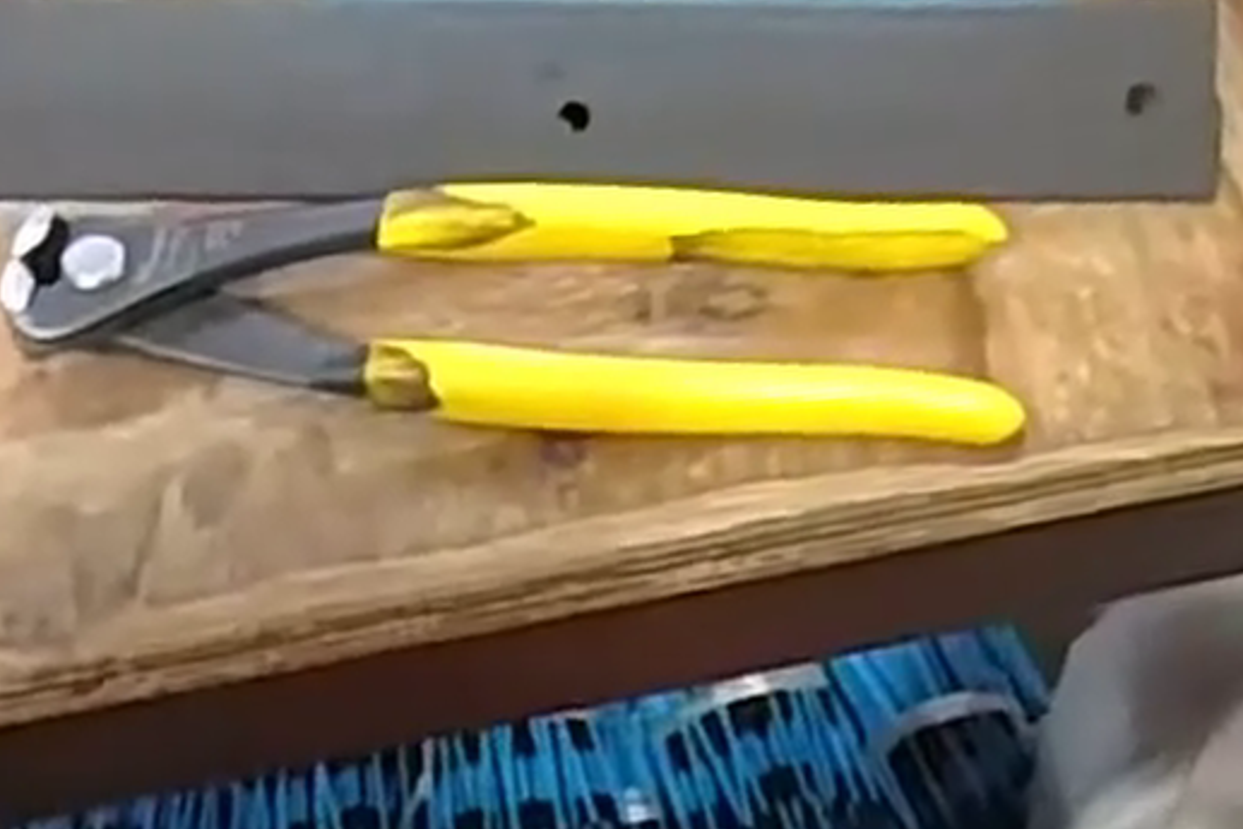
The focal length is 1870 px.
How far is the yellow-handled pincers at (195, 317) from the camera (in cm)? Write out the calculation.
Edges: (17, 229), (998, 248)
Actual span ≈ 16.5 cm
Apparent span = √((998 - 17)² + (248 - 229)²) = 981 px
Distance = focal length × actual span / apparent span = 1870 × 16.5 / 981 = 31.5 cm
